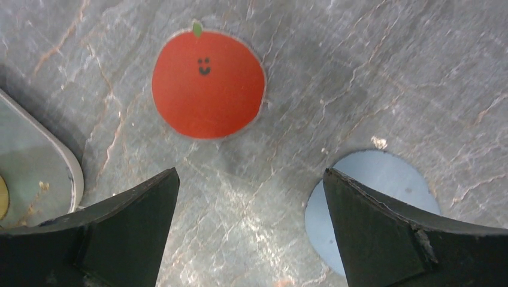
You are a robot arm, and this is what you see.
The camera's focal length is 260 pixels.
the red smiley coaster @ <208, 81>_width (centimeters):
8.5
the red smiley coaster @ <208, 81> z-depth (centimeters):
18.4
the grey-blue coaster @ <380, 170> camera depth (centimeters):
16.5
